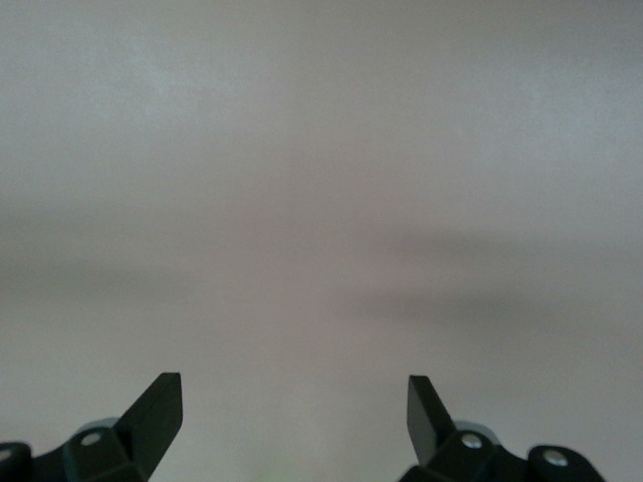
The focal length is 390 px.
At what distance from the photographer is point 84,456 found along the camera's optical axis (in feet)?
0.32

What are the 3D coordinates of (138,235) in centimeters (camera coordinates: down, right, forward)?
(-0.9, -24.6, 51.1)

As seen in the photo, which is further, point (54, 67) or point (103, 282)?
point (103, 282)

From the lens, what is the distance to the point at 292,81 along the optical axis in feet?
1.53

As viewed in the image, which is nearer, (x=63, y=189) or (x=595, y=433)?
(x=63, y=189)

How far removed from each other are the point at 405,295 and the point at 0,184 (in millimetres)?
548

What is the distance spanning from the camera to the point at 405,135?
48.4 cm

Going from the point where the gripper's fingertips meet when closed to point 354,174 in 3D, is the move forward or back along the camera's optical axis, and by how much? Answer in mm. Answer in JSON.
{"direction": "forward", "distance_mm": 331}

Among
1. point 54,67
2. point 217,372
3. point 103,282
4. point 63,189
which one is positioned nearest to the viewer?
point 54,67

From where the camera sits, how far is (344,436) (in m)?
0.59

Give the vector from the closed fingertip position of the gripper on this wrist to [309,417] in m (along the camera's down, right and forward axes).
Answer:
(0.203, -0.010, 0.419)

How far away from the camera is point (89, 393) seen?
569 millimetres

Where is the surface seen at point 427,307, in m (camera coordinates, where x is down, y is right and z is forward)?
(0.091, 0.144, 0.541)

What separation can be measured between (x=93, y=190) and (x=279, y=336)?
0.31 meters

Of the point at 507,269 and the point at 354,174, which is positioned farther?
the point at 507,269

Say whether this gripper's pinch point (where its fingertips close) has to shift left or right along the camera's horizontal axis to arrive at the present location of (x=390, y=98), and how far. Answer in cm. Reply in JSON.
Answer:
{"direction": "right", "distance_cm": 9.2}

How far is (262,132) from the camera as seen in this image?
48.1 centimetres

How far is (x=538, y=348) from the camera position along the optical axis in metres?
0.56

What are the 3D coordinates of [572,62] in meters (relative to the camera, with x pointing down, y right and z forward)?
(-0.217, 0.299, 0.465)

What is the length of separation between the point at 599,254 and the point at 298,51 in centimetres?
47.7

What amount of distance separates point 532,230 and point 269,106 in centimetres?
37.8

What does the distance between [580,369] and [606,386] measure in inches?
2.08

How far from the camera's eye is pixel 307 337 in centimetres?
55.0

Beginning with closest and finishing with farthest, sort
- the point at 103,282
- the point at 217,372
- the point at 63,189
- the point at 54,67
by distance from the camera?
the point at 54,67
the point at 63,189
the point at 103,282
the point at 217,372

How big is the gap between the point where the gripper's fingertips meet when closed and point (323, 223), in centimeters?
35.7

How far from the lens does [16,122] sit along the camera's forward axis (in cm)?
47.5

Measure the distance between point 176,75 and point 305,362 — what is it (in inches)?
16.27
